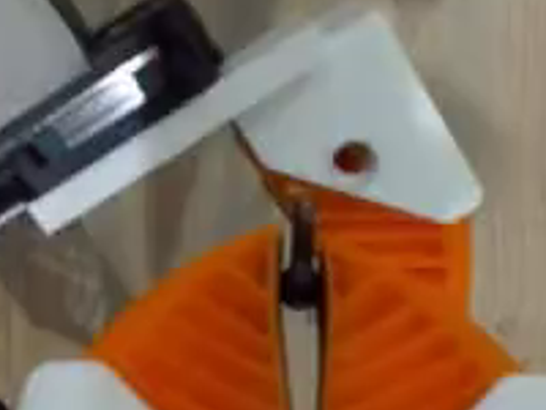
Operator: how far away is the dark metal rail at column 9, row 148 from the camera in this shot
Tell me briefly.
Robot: About 0.204 meters.
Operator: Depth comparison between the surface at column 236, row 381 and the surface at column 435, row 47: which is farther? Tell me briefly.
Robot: The surface at column 435, row 47 lies farther out.
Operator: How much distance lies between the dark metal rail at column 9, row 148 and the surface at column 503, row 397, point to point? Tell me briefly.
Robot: Best guess: 0.110 meters.
